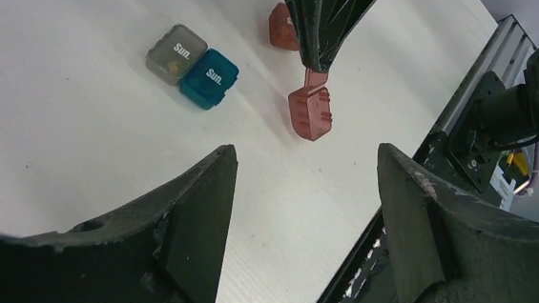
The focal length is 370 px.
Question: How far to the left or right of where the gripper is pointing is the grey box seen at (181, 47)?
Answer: About 88 millimeters left, I think.

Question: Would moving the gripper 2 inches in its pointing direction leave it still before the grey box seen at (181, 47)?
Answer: yes

